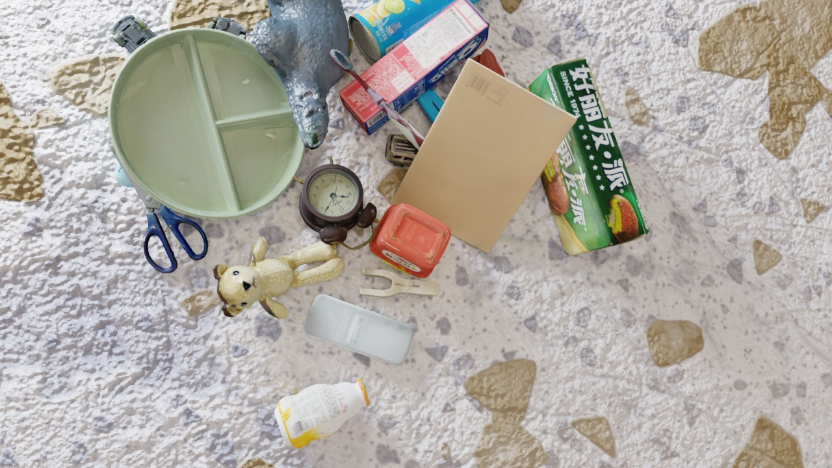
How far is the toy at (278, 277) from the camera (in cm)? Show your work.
Edges: (214, 268), (342, 272)
Physical size ~ 15.7 cm
Size in the image = sqrt((342 - 214)**2 + (272 - 268)**2) = 128 px
Focal length ~ 600 px
Distance from the camera = focal length * physical size / size in the image = 600 * 15.7 / 128 = 73.6 cm
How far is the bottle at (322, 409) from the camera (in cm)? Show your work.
Edges: (278, 428), (366, 390)
Physical size ~ 11.4 cm
Size in the image = sqrt((366 - 278)**2 + (428 - 390)**2) = 96 px
Distance from the camera = focal length * physical size / size in the image = 600 * 11.4 / 96 = 71.2 cm
